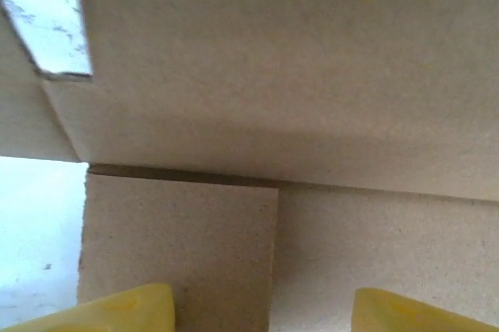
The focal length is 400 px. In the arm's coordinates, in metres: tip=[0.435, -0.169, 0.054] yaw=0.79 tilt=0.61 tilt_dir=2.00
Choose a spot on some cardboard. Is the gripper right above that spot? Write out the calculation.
Cardboard: pixel (200, 238)
Spot straight below the gripper: (259, 299)
Offset right in the picture ≈ -0.015 m
Offset up in the picture ≈ 0.016 m
Picture right, in the arm's axes = (cos(yaw), sin(yaw)) = (cos(0.79), sin(0.79)) = (0.704, 0.710)
Picture up, in the arm's axes = (-sin(yaw), cos(yaw)) = (-0.710, 0.704)
Move = offset right × picture right + offset up × picture up = -0.015 × (0.704, 0.710) + 0.016 × (-0.710, 0.704) = (-0.022, 0.001) m
New position = tip + move = (0.435, -0.169) + (-0.022, 0.001) = (0.413, -0.168) m
Length of the move = √((-0.022)² + 0.001²) = 0.022 m
Lined up (within 0.02 m)? 0.022 ≥ 0.02, so no
